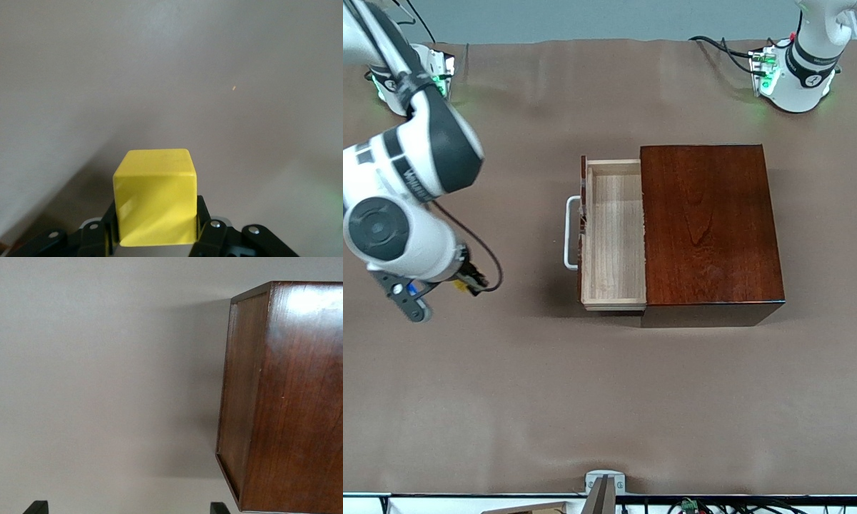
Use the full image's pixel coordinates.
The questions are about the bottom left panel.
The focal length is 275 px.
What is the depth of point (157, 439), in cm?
64.0
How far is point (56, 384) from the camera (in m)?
0.615
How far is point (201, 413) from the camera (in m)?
0.616
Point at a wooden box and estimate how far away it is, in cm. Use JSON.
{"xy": [300, 396], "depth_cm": 38.5}
